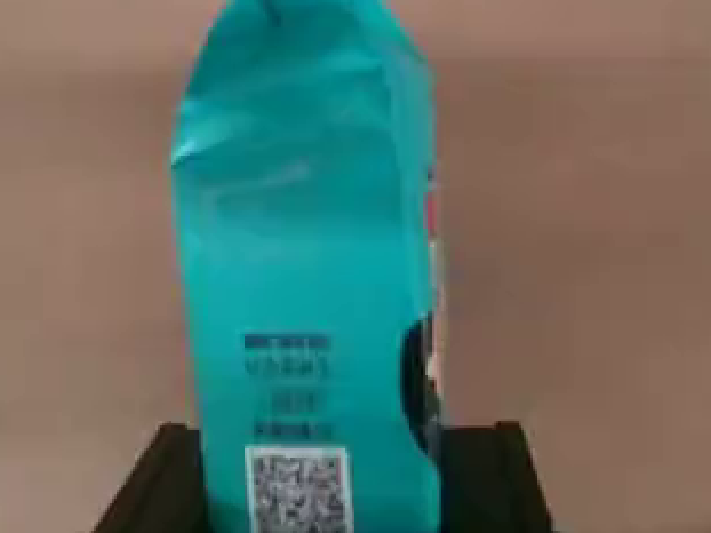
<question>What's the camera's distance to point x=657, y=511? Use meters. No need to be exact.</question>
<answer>~0.32m</answer>
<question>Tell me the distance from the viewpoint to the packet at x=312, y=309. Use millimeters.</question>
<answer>~104mm</answer>
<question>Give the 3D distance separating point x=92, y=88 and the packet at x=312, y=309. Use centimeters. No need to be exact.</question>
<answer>~18cm</answer>
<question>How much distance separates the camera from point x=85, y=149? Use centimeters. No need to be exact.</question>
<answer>~26cm</answer>
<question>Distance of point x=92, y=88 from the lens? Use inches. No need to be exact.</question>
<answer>~10in</answer>
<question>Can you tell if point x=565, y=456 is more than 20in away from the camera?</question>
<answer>nope</answer>
